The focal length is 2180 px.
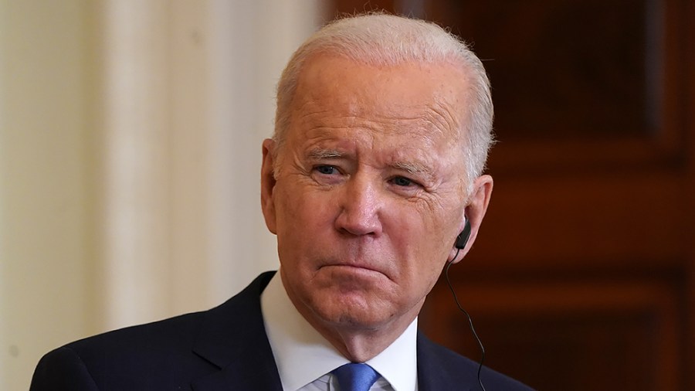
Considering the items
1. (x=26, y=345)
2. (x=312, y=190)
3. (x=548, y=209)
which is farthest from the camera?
(x=548, y=209)

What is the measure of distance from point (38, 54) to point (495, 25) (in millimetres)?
2630

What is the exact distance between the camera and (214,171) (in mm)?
7863

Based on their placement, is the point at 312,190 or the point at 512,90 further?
the point at 512,90

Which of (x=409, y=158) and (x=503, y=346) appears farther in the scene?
(x=503, y=346)

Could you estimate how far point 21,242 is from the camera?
6422 millimetres

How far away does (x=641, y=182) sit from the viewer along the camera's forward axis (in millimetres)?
8477

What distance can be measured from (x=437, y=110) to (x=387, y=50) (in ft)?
0.58

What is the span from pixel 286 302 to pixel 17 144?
1.66 metres

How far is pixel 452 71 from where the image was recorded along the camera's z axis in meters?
5.01

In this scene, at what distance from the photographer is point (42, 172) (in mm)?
6625

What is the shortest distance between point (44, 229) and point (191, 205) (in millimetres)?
1168

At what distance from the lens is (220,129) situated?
25.9ft

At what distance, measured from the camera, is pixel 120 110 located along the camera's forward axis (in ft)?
23.5

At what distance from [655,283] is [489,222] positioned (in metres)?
0.69

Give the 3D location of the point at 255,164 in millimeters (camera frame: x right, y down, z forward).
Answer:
(-337, -112, 8016)

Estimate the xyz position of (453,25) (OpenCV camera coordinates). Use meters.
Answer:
(0.43, -0.68, 8.72)

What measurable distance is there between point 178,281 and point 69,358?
3.12m

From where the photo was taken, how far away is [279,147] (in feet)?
16.3

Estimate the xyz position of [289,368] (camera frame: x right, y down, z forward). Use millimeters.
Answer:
(-128, 385, 4828)

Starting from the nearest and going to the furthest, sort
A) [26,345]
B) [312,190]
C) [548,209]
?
[312,190] < [26,345] < [548,209]

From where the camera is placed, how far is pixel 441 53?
4.99 m
